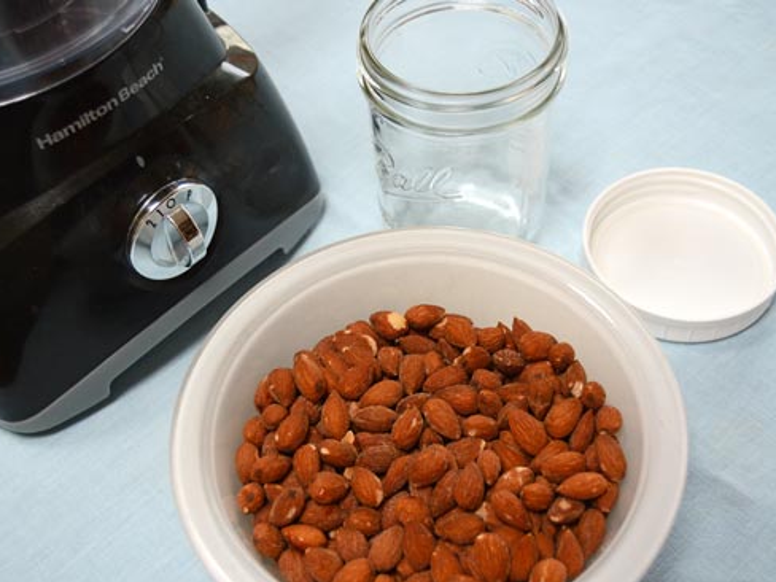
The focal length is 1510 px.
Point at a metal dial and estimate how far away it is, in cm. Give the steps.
Position in the image: (172, 229)
Opposite edges: (140, 274), (204, 185)
Span in pixels = sqrt((204 - 140)^2 + (274 - 185)^2) = 110 px
True span: about 4.4 cm
Distance = focal length * true span / span in pixels = 1510 * 4.4 / 110 = 60.4 cm
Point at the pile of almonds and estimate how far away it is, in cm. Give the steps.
Position in the image: (430, 469)
Opposite edges: (242, 482), (624, 457)
Span in pixels = sqrt((624 - 242)^2 + (482 - 457)^2) = 383 px
True span: about 14.2 cm
Distance = focal length * true span / span in pixels = 1510 * 14.2 / 383 = 56.0 cm
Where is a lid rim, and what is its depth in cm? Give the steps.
Position in the image: (744, 209)
Opposite edges: (595, 197), (775, 294)
Span in pixels = sqrt((775 - 595)^2 + (294 - 197)^2) = 204 px
True span: about 8.9 cm
Distance = focal length * true span / span in pixels = 1510 * 8.9 / 204 = 65.9 cm
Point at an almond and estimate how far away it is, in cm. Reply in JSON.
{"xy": [492, 558], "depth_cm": 52.7}
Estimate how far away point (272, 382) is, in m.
0.585
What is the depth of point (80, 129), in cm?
56.5
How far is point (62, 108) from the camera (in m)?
0.556
